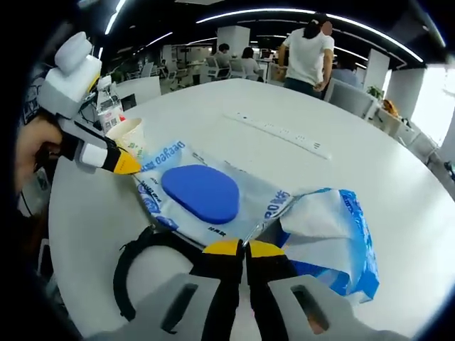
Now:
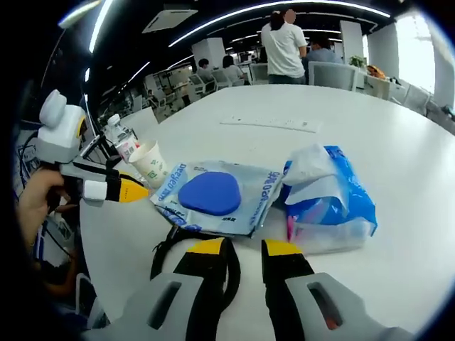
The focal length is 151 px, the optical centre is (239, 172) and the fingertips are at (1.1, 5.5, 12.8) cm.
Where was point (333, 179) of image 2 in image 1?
[346, 244]
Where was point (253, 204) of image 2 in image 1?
[251, 224]
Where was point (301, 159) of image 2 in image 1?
[313, 206]
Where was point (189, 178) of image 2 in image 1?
[183, 163]
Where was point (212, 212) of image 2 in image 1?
[198, 214]
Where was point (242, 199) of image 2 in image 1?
[239, 213]
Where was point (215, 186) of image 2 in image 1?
[211, 185]
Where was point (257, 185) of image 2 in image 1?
[261, 202]
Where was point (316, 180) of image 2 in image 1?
[324, 239]
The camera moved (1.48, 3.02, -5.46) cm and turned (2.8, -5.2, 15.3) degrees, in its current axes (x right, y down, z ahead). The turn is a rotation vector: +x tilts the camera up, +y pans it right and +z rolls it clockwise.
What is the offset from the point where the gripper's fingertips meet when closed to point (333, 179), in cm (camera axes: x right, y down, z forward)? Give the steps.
Match in image 1: (346, 244)
Lens distortion: too large to triangulate
Depth by eye ≈ 13.3 cm
Right of the camera ≈ 9.7 cm
Down from the camera ≈ 0.7 cm
From the fingertips = (right, down, depth) - fingertips = (9.7, 0.7, 13.3) - (1.1, 5.5, 12.8) = (8.6, -4.8, 0.5) cm
Would the fingertips close on that exact spot? no
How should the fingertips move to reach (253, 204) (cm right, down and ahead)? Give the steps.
Match in image 1: (251, 224)
Lens distortion: too large to triangulate
Depth by eye ≈ 19.5 cm
Right of the camera = (x - centre x) · depth / focal length = (253 - 239) · 19.5 / 151 = 1.8 cm
Down from the camera = (y - centre y) · depth / focal length = (204 - 172) · 19.5 / 151 = 4.1 cm
From the fingertips = (right, down, depth) - fingertips = (1.8, 4.1, 19.5) - (1.1, 5.5, 12.8) = (0.7, -1.4, 6.7) cm
Would the fingertips close on that exact spot? no
